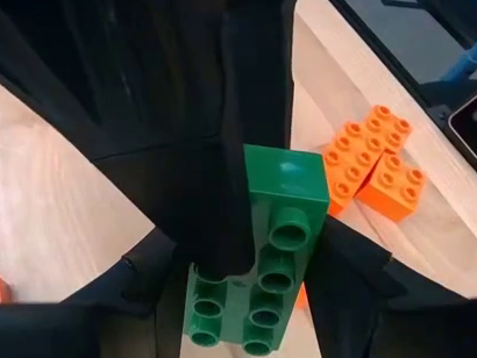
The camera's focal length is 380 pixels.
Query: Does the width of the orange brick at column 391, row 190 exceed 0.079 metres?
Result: Nope.
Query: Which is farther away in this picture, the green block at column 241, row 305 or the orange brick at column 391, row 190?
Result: The orange brick.
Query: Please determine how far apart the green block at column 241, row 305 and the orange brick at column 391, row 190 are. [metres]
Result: 0.169 metres.
